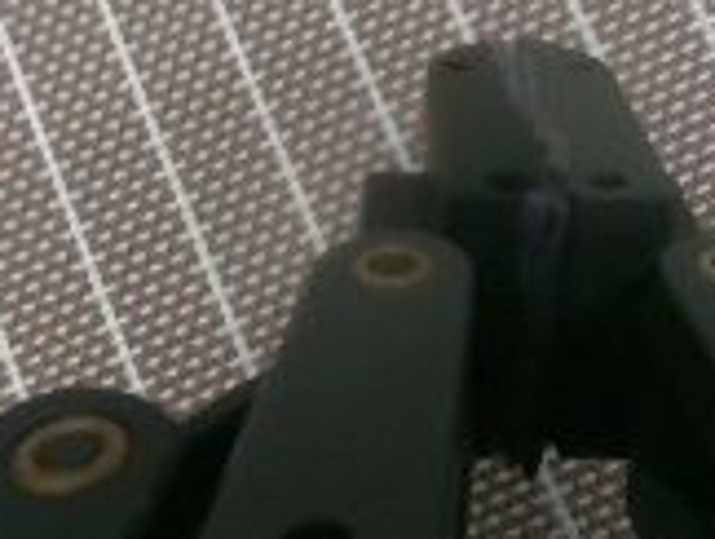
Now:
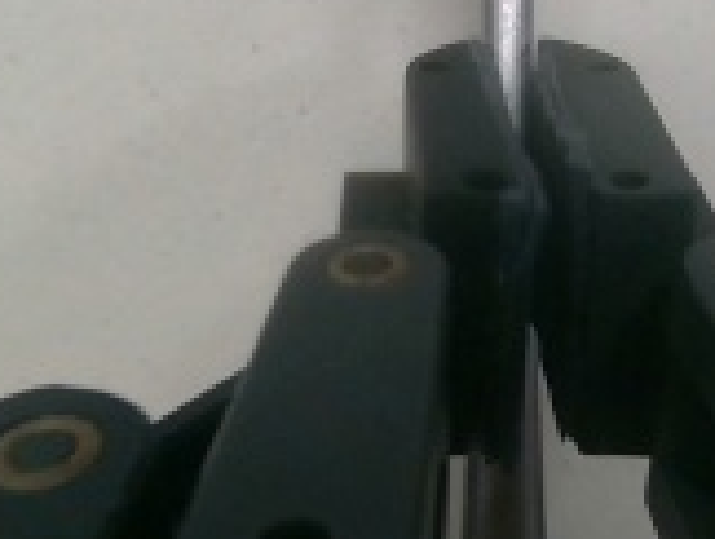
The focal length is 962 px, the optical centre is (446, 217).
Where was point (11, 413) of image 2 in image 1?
on the gripper
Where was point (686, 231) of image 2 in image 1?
on the gripper
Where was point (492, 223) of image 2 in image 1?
on the gripper
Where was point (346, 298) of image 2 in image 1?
on the gripper
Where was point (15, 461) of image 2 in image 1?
on the gripper
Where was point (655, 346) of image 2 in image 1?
on the gripper
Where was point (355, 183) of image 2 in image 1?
on the gripper
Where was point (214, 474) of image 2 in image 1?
on the gripper
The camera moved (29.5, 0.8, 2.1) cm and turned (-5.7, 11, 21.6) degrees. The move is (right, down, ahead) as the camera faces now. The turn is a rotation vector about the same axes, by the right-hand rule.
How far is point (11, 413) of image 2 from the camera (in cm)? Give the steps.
In image 1: it moves with the camera, so can't triangulate
Depth by eye ≈ 6.6 cm
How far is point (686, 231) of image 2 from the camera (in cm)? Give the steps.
In image 1: it moves with the camera, so can't triangulate
Depth by eye ≈ 8.4 cm
